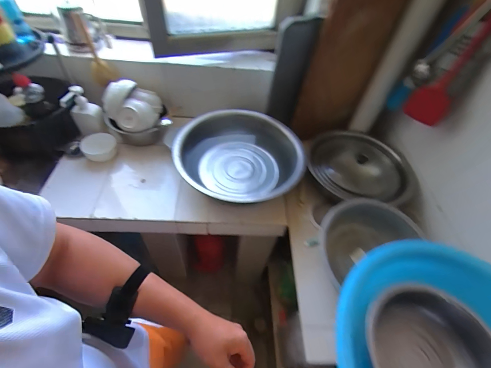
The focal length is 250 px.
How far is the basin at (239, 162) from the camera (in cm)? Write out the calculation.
Endpoints: (171, 156), (305, 156)
Physical size ≈ 44.5 cm
Size in the image = 305 − 171 = 134 px
Distance from the camera = focal length × physical size / size in the image = 250 × 44.5 / 134 = 83.0 cm
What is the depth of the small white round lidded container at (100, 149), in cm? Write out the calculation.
Endpoints: (79, 147), (117, 147)
Physical size ≈ 12.8 cm
Size in the image = 117 − 79 = 38 px
Distance from the camera = focal length × physical size / size in the image = 250 × 12.8 / 38 = 84.2 cm
